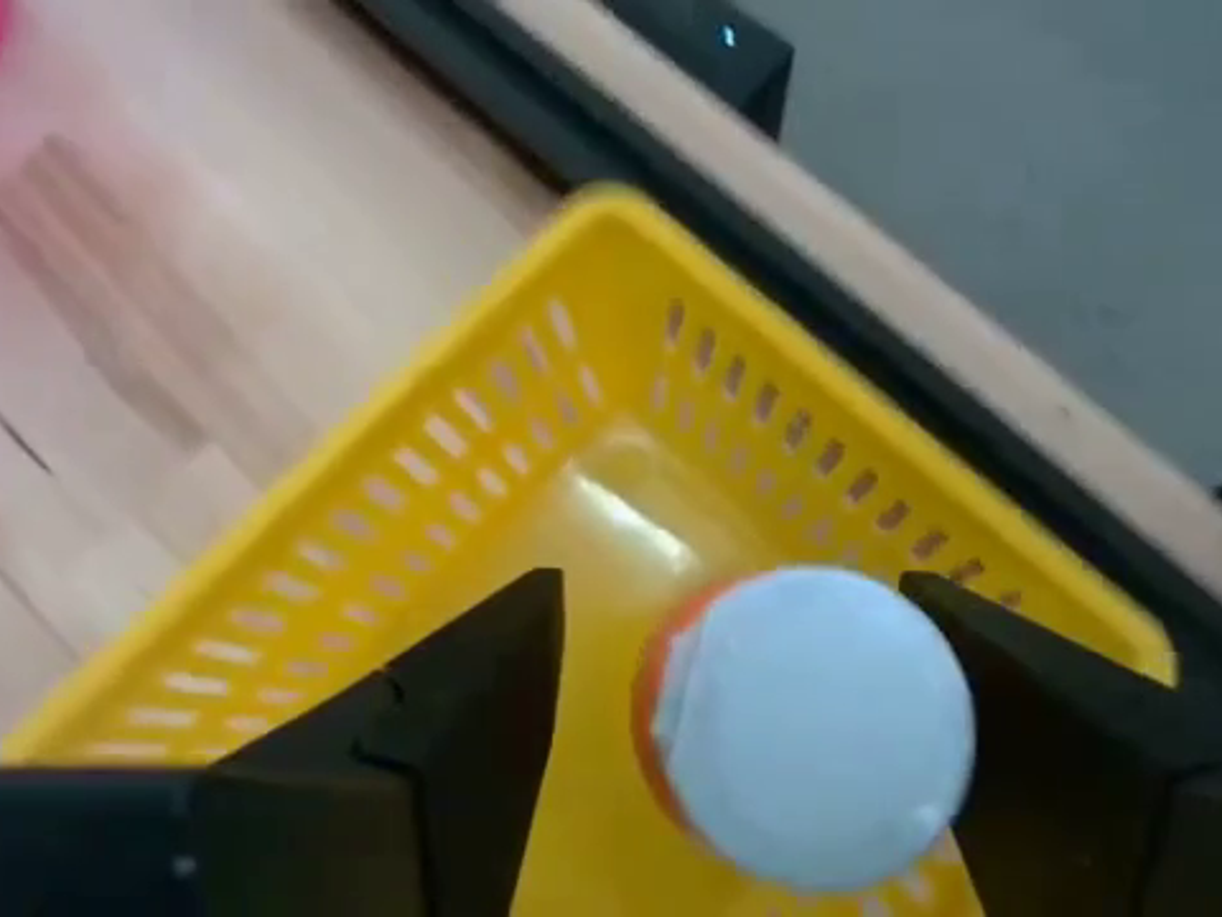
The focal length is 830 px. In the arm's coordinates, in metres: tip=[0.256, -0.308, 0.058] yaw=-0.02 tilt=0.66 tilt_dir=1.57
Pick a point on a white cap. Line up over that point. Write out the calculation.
White cap: at (805, 724)
Spot straight below the gripper: (736, 603)
Offset right in the picture ≈ 0.002 m
Offset up in the picture ≈ -0.015 m
Picture right, in the arm's axes = (cos(yaw), sin(yaw)) = (cos(-0.02), sin(-0.02)) = (1.000, -0.020)
Picture up, in the arm's axes = (-sin(yaw), cos(yaw)) = (0.020, 1.000)
Move = offset right * picture right + offset up * picture up = 0.002 * (1.000, -0.020) + (-0.015) * (0.020, 1.000) = (0.002, -0.015) m
Goal = tip + move = (0.256, -0.308) + (0.002, -0.015) = (0.258, -0.323) m
Distance to move = sqrt(0.002^2 + (-0.015)^2) = 0.015 m
Lined up before the move (within 0.02 m)? 0.015 < 0.02, so yes
